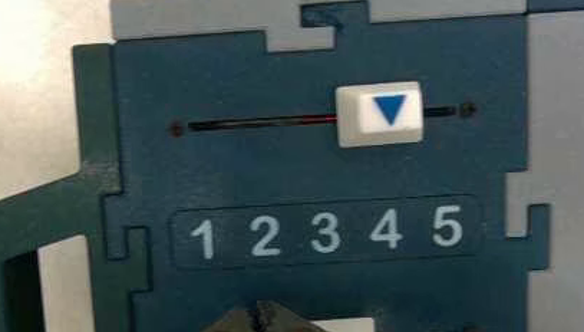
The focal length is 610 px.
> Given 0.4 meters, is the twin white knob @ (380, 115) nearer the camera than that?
Yes
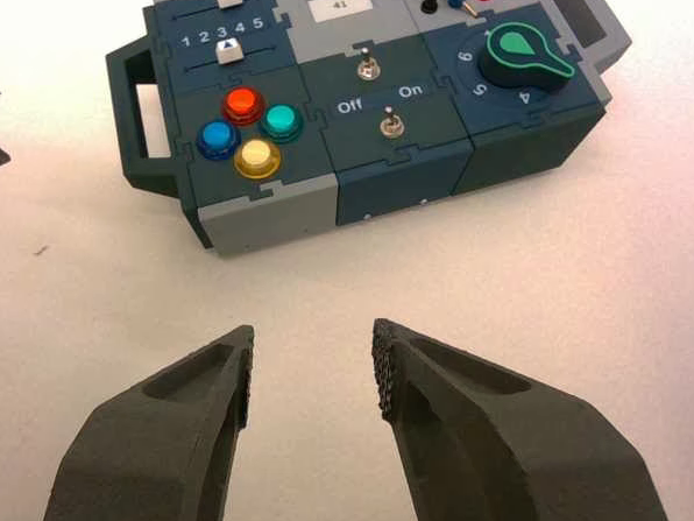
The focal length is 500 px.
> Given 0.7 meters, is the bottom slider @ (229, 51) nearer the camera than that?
Yes
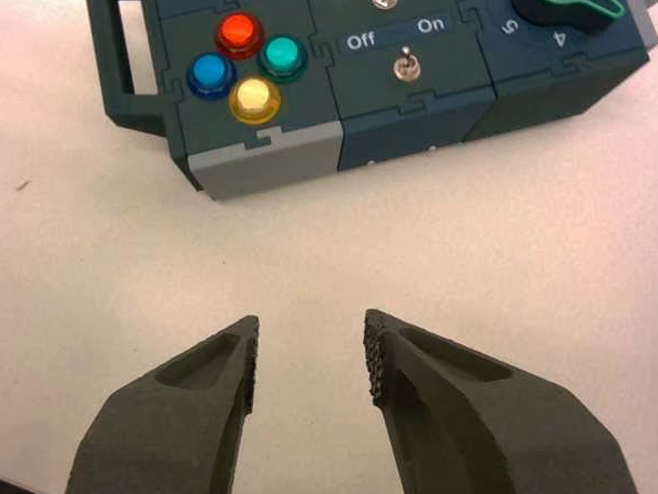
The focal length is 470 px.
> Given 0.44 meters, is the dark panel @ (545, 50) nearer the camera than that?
Yes
